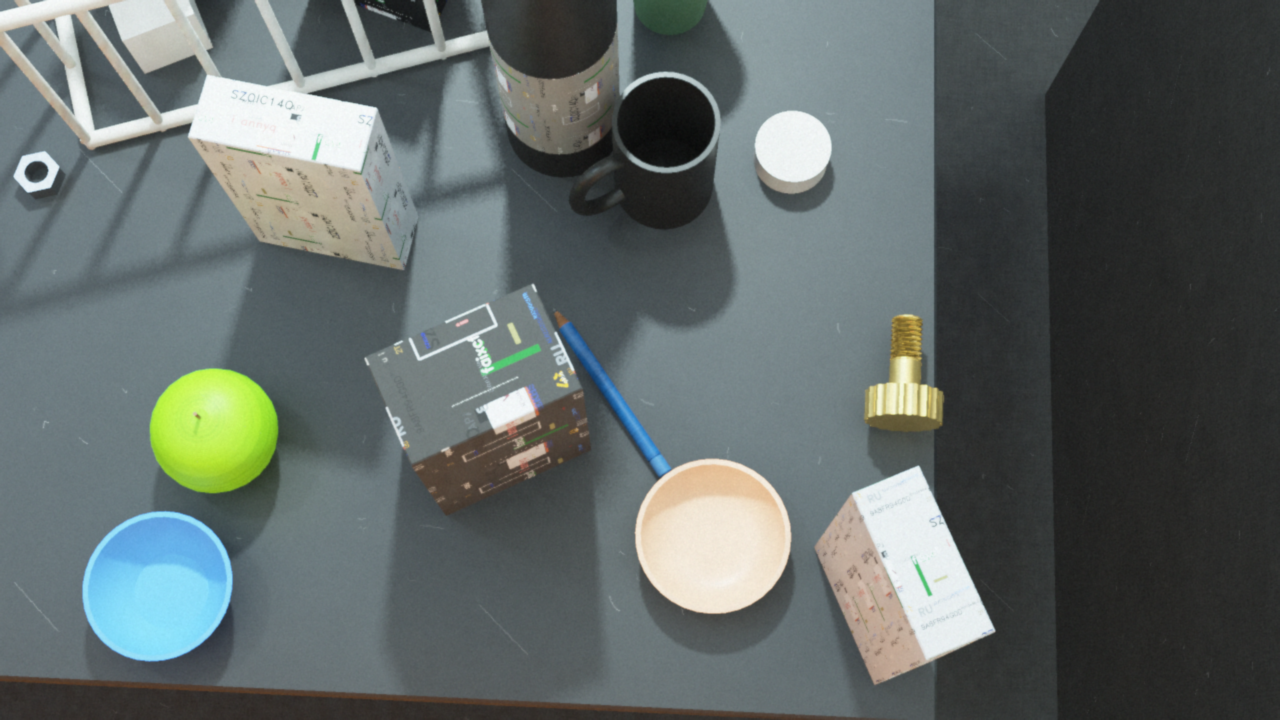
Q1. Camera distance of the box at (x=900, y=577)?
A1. roughly 80.2 centimeters

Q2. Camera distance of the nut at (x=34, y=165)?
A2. roughly 105.0 centimeters

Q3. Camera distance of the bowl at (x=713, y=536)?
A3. roughly 98.8 centimeters

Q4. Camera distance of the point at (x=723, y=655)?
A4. roughly 97.3 centimeters

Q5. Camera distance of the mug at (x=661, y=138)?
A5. roughly 105.7 centimeters

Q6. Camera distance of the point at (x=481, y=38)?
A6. roughly 106.9 centimeters

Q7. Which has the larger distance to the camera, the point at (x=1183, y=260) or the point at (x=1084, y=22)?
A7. the point at (x=1084, y=22)

